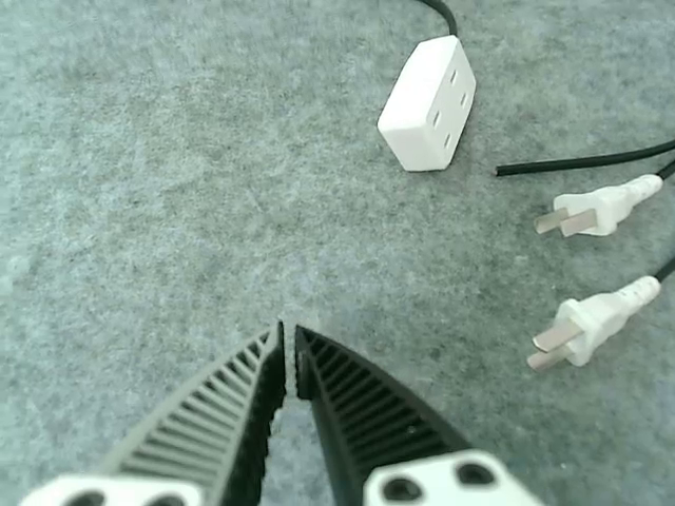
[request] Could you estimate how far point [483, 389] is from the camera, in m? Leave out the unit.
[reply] 0.160
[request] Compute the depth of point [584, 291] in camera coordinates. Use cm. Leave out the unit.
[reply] 16.8
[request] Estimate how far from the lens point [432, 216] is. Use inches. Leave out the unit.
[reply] 7.0
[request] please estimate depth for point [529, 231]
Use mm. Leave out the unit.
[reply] 174
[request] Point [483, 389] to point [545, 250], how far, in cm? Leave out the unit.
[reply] 5.5
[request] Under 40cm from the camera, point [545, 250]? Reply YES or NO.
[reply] YES.
